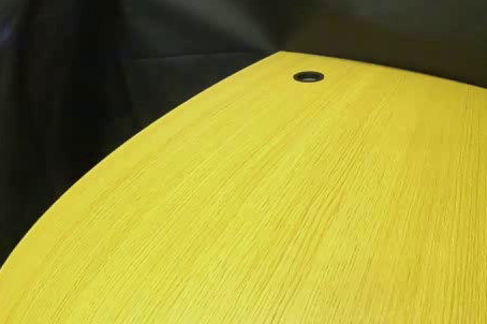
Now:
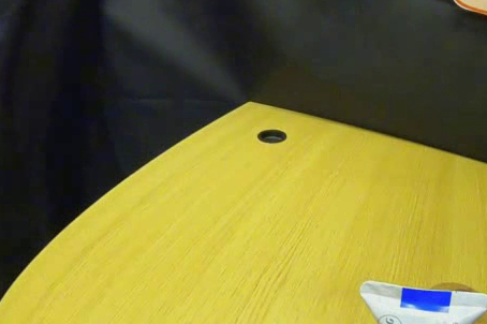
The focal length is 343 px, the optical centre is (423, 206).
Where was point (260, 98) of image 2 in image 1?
[292, 46]
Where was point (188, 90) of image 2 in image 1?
[214, 45]
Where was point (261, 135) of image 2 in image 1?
[296, 76]
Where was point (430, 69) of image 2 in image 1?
[473, 6]
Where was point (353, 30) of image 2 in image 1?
out of view
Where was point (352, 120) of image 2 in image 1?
[392, 62]
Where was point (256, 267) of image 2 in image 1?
[305, 196]
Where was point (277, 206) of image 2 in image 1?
[323, 138]
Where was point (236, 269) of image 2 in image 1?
[281, 200]
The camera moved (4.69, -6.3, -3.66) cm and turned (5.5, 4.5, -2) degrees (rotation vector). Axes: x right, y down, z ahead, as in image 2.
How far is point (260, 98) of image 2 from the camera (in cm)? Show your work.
Same point in image 1: (292, 46)
Lens distortion: too large to triangulate
Depth by eye ≈ 65.0 cm
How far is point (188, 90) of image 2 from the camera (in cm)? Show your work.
Same point in image 1: (214, 45)
Lens distortion: too large to triangulate
Depth by eye ≈ 56.6 cm
